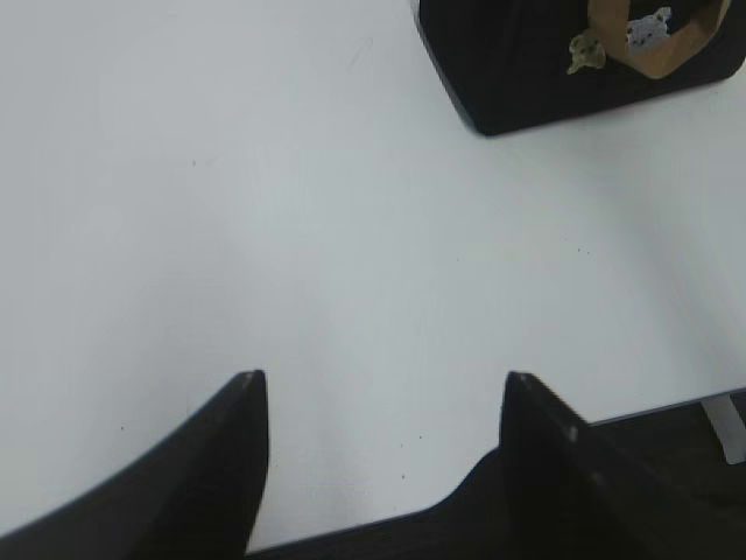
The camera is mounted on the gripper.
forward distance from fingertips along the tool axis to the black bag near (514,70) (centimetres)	34.3
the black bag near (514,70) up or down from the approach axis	up
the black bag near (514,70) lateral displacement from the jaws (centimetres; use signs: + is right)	+9.9
